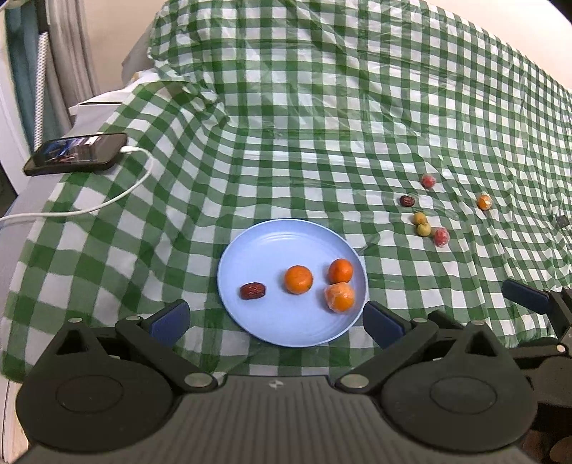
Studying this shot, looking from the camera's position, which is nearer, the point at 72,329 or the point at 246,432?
the point at 246,432

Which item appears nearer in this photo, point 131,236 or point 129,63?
point 131,236

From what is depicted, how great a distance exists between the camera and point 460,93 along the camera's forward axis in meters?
0.55

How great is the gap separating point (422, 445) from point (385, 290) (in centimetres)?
35.6

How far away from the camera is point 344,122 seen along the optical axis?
1.939ft

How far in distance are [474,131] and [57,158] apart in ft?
3.14

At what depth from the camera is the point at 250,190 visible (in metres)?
0.48

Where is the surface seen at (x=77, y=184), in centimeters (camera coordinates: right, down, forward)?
(-23.8, -6.3, 24.5)

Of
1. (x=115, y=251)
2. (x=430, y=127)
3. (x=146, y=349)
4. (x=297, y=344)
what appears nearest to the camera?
(x=146, y=349)

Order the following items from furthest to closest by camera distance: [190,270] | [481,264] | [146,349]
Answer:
[481,264] → [190,270] → [146,349]

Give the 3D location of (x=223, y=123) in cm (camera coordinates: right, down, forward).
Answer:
(-12.8, -26.7, 57.3)

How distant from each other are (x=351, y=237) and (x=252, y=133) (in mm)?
352

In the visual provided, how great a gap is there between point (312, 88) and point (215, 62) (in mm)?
242

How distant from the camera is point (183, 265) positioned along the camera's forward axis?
34.7 centimetres

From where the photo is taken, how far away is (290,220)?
40.8cm

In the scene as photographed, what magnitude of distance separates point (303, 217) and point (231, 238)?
0.429ft

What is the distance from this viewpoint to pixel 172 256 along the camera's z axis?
342 millimetres

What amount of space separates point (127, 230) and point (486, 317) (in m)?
0.54

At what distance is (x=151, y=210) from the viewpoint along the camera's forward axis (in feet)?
1.05

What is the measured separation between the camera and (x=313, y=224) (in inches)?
16.01

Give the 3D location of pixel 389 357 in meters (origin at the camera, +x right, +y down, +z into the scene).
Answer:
(0.033, 0.036, 0.069)

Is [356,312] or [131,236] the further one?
[356,312]

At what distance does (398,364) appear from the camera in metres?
0.07
